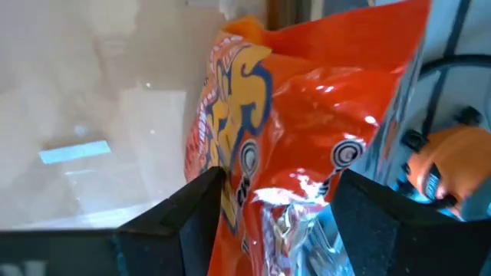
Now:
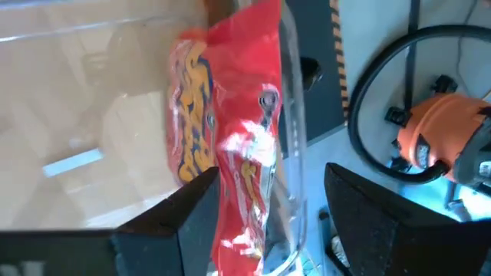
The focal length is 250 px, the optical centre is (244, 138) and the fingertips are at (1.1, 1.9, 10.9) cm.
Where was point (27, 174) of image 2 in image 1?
[23, 156]
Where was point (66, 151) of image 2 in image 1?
[68, 139]
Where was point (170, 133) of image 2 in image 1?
[193, 139]
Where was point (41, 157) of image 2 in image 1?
[40, 141]
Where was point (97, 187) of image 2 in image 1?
[99, 182]
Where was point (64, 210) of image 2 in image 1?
[59, 201]
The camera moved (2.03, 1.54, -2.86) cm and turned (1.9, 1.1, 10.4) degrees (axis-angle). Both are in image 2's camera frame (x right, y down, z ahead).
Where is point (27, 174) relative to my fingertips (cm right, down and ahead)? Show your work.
Match in image 1: (23, 156)
Lens distortion: small
Corrected for the turn = (23, 156) rotated by (-1.9, -1.1, -10.4) degrees = (21, 206)
Disparity in y = 206 - 174 = 32 px
Pixels from centre = 206 - 138 = 68 px
Depth = (focal length * move down - pixels from centre * move ahead) / disparity = (250 * 1.54 - 68 * (-2.86)) / 32 = (385 - (-194.48)) / 32 = 579.48 / 32 = 18.1 cm
Right of the camera: about -15.9 cm
Down from the camera: about 2.7 cm
From the fingertips = (right, down, depth) - fingertips = (-15.9, 2.7, 18.1) - (1.1, 1.9, 10.9) = (-17.0, 0.8, 7.2) cm
Between the fingers? no
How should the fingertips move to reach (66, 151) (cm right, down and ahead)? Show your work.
Match in image 1: (68, 139)
Lens distortion: small
Corrected for the turn = (68, 139) rotated by (-1.9, -1.1, -10.4) degrees = (64, 180)
Disparity in y = 180 - 151 = 29 px
Pixels from centre = 180 - 138 = 42 px
Depth = (focal length * move down - pixels from centre * move ahead) / disparity = (250 * 1.54 - 42 * (-2.86)) / 29 = (385 - (-120.12)) / 29 = 505.12 / 29 = 17.4 cm
Right of the camera = (x - centre x) * depth / focal length = (66 - 244) * 17.4 / 250 = -12.4 cm
Down from the camera = (y - centre y) * depth / focal length = (151 - 138) * 17.4 / 250 = 0.9 cm
From the fingertips = (right, down, depth) - fingertips = (-12.4, 0.9, 17.4) - (1.1, 1.9, 10.9) = (-13.5, -1.0, 6.5) cm
Between the fingers? no
